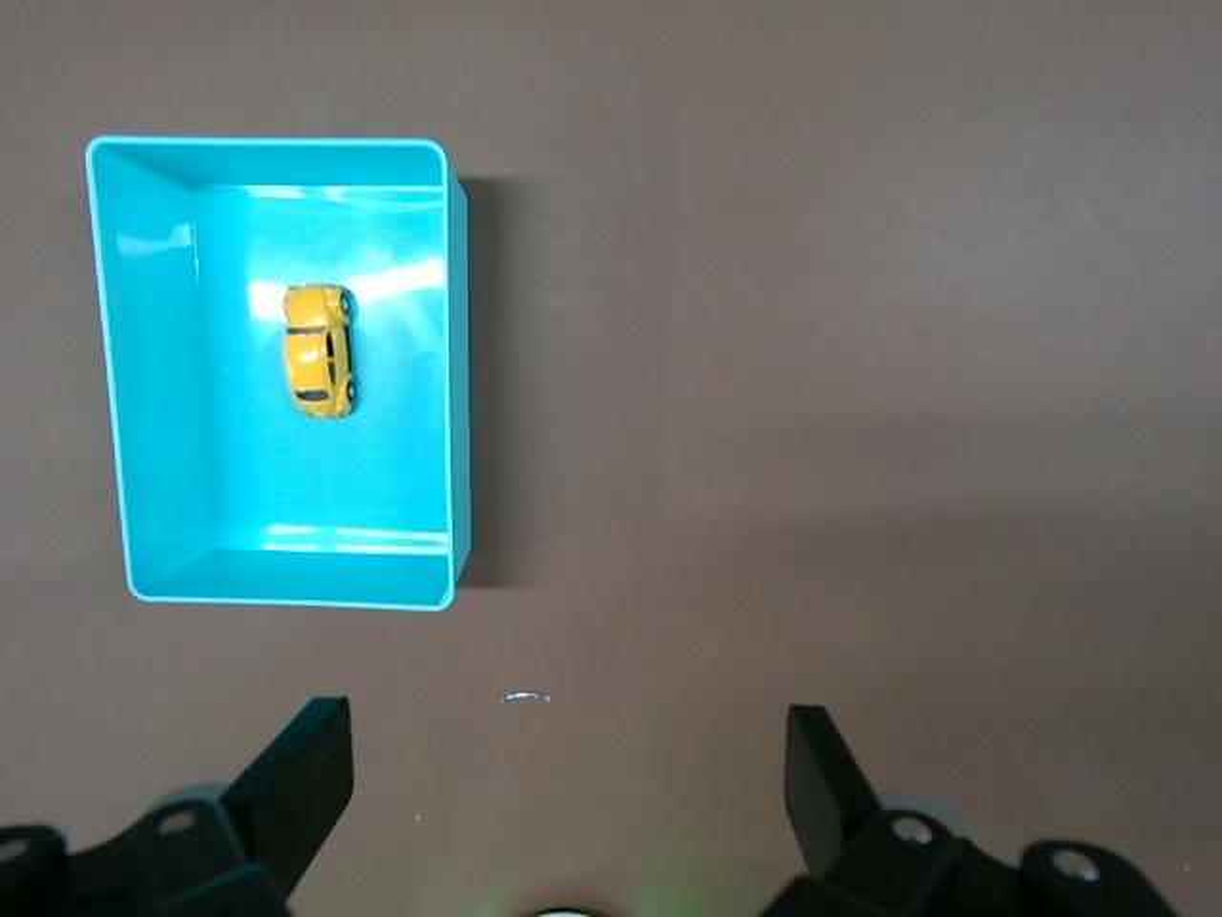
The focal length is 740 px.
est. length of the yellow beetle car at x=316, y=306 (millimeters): 103
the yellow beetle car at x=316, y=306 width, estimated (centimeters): 4.9
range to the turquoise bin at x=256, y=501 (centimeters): 62.5
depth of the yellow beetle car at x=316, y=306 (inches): 22.4
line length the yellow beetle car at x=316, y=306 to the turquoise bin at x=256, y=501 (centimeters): 17.9
